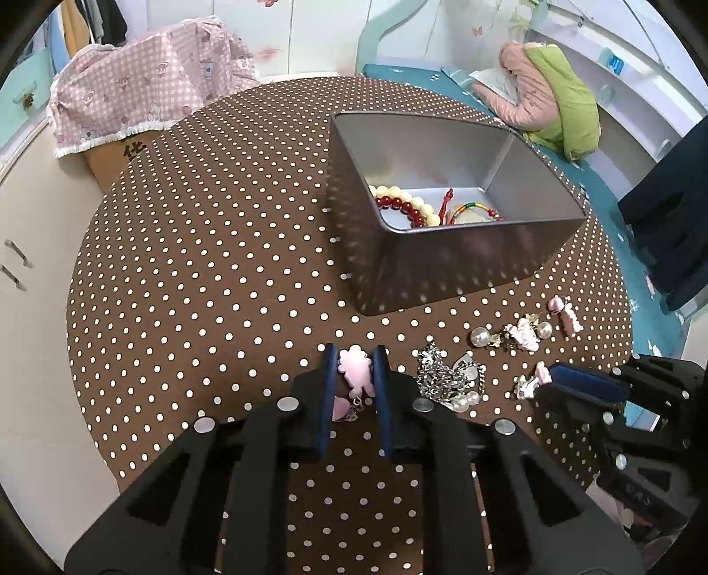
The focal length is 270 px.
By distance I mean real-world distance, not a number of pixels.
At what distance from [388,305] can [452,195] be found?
0.116m

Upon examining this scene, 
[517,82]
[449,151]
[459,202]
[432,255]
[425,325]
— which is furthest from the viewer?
[517,82]

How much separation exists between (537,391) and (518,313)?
57mm

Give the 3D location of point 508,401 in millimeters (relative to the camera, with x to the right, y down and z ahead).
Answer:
(89, 67, 128)

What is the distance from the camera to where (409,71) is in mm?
1156

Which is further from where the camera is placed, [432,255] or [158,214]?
[158,214]

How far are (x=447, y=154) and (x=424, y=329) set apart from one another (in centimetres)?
12.6

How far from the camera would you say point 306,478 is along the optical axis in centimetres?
10.1

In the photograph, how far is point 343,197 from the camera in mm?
134

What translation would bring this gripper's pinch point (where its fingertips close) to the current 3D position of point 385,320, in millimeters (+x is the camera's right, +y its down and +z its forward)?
(17, -16, 16)

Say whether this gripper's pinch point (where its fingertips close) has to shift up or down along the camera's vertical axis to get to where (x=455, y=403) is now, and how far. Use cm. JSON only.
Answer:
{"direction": "down", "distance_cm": 2.5}

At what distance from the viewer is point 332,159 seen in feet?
0.455

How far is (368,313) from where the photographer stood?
14.3 cm

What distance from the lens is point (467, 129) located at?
15.4cm

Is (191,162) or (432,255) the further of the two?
(191,162)

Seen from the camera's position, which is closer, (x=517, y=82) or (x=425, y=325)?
(x=425, y=325)

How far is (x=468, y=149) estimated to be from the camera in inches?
6.69

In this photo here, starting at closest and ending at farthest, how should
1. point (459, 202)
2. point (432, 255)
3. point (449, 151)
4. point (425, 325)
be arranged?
point (432, 255)
point (425, 325)
point (449, 151)
point (459, 202)

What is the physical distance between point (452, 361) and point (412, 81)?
1452 mm

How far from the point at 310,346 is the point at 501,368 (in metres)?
0.111

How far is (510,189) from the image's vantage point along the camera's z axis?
181 millimetres

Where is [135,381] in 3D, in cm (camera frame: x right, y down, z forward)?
(-12.3, 5.4, 10.9)

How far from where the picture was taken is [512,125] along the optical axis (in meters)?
0.965

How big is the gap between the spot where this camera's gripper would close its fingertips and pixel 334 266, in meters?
0.055

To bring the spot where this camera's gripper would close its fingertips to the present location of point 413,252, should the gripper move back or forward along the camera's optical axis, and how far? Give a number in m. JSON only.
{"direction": "back", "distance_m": 0.031}

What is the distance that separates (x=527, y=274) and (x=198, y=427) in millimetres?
206

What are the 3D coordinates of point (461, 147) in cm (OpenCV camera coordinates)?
(7.8, -10.0, 16.8)
